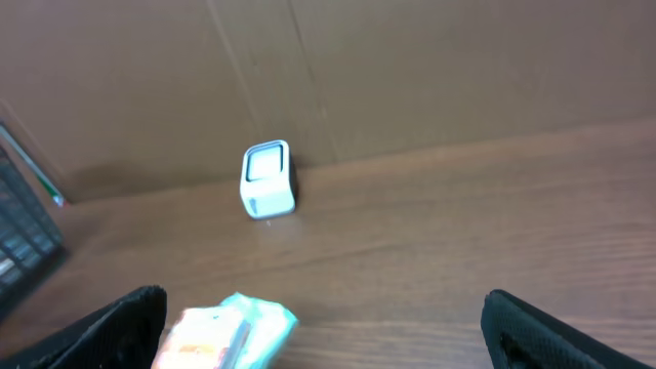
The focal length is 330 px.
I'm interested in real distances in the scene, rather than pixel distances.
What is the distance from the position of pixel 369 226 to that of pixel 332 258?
78 mm

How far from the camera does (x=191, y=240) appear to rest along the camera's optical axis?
596mm

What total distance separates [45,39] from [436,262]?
0.842 m

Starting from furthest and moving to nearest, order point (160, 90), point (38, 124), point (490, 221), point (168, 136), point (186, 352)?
1. point (38, 124)
2. point (168, 136)
3. point (160, 90)
4. point (490, 221)
5. point (186, 352)

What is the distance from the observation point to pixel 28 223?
1.917ft

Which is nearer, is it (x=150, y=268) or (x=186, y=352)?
(x=186, y=352)

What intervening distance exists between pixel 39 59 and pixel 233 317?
0.783m

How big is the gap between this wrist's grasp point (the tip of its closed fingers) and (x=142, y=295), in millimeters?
48

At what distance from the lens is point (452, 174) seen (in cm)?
54.2

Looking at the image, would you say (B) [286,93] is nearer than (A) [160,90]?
Yes

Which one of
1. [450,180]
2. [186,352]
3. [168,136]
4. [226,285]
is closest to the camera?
[186,352]

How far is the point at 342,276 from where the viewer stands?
0.427m

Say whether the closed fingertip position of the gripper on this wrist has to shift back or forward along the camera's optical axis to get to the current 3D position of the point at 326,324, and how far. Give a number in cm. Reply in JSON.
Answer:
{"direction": "forward", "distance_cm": 28.1}

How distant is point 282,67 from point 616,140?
1.799ft

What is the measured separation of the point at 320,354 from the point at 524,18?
53.5cm

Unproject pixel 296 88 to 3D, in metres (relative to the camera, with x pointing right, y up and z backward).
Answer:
(-0.053, 0.176, -0.617)

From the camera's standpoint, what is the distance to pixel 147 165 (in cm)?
79.9

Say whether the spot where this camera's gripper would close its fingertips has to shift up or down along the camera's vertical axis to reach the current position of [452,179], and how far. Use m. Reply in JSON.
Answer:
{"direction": "up", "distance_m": 0.040}

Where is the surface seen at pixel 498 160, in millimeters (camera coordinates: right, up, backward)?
(283, 37, -539)

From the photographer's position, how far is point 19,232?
571 millimetres

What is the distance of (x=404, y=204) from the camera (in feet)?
1.687

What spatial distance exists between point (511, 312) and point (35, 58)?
948mm

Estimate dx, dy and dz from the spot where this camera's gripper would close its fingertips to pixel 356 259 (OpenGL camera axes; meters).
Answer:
(0.042, -0.068, -0.350)

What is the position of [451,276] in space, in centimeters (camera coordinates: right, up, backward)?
(14.5, -10.7, -38.2)

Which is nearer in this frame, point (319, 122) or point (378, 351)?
point (378, 351)

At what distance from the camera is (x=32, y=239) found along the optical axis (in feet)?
1.939

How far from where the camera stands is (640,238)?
35.4 cm
